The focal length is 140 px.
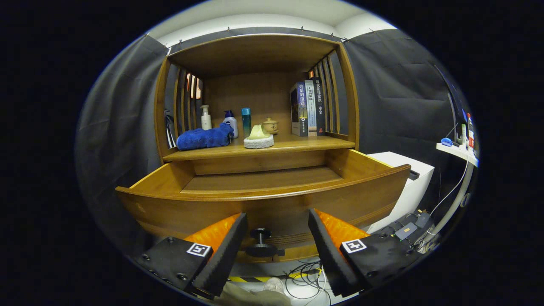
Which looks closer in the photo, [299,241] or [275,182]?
[299,241]

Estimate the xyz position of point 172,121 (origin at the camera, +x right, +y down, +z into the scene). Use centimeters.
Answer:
(-85.1, -35.2, 87.9)

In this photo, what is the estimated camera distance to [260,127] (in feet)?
1.137

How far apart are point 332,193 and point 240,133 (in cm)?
57.2

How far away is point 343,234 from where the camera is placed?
84 millimetres

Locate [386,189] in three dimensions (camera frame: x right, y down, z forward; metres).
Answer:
(0.166, 0.053, 0.155)

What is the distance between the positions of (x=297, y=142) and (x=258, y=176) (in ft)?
0.577

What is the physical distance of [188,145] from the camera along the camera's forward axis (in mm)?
353

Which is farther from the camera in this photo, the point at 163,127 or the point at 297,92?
the point at 297,92

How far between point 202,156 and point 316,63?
0.601 metres

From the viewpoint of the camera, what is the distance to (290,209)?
0.455 feet

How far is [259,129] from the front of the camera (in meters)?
0.339

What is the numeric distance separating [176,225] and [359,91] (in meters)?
1.415

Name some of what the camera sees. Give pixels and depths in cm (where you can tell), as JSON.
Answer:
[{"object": "blue-capped bottle", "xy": [230, 122]}, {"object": "wooden drawer", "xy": [263, 204], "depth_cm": 13.3}, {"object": "blue towel", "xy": [204, 137], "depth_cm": 35.7}, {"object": "white pump bottle", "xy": [206, 117], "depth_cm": 52.4}, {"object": "small ceramic jar", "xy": [270, 125], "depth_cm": 56.5}, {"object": "white box", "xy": [410, 183]}]

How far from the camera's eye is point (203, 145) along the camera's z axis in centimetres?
37.5

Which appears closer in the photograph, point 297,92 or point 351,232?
point 351,232

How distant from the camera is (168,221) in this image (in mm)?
130

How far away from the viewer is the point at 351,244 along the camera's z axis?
0.205 feet
